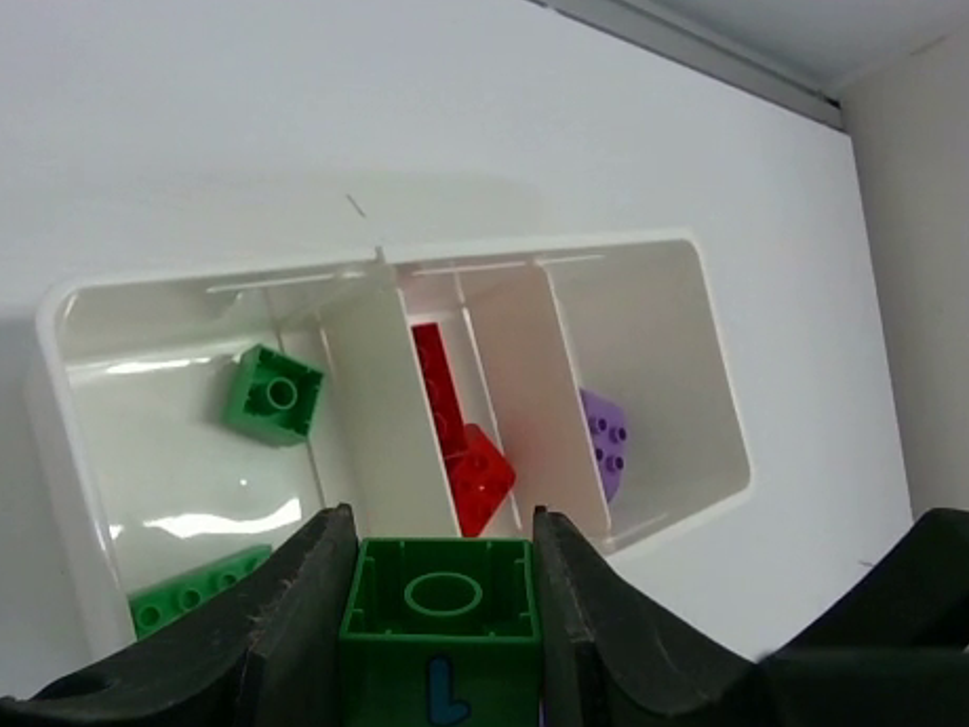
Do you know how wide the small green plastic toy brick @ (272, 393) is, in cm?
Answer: The true width of the small green plastic toy brick @ (272, 393) is 3 centimetres.
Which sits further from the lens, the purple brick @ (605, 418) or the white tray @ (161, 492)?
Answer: Checking the white tray @ (161, 492) against the purple brick @ (605, 418), the farther from the camera turns out to be the purple brick.
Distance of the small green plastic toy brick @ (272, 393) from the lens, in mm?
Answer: The small green plastic toy brick @ (272, 393) has a depth from the camera of 347 millimetres.
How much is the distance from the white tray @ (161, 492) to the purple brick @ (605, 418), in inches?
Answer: The straight-line distance between the white tray @ (161, 492) and the purple brick @ (605, 418) is 9 inches.
